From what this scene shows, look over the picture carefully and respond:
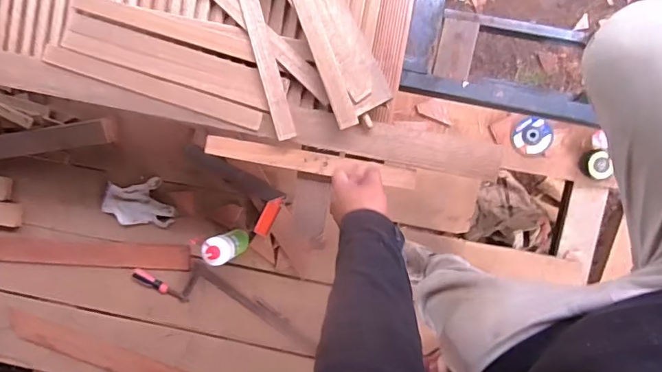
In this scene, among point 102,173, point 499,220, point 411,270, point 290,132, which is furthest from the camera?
point 499,220

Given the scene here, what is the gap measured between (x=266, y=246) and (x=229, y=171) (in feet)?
0.719

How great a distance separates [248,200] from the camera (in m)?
1.263

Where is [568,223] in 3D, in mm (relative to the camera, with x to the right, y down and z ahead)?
(613, 96, 1228)

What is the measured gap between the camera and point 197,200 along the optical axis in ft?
4.176

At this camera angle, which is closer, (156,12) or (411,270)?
(156,12)

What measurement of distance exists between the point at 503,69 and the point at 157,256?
1.428 meters

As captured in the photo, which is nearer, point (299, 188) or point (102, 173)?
point (299, 188)

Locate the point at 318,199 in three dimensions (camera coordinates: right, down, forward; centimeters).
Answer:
(-2.1, 2.3, 81.3)

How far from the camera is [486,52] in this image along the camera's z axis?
6.058 ft

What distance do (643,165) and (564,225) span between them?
85.3 cm

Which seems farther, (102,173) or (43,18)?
(102,173)

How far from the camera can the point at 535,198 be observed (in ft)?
6.125

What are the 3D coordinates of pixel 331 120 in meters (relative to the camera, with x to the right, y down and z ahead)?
(0.001, -0.108, 0.785)

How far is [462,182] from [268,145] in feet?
1.950

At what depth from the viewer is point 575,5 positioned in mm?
1850

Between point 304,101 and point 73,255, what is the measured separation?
91.3cm

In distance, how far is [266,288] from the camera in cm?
127.1

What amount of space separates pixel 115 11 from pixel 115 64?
89mm

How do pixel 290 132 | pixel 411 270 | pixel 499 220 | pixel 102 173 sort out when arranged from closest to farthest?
pixel 290 132 → pixel 411 270 → pixel 102 173 → pixel 499 220

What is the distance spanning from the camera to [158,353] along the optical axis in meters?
1.283

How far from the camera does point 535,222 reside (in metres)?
1.680

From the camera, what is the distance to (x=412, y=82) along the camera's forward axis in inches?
33.91
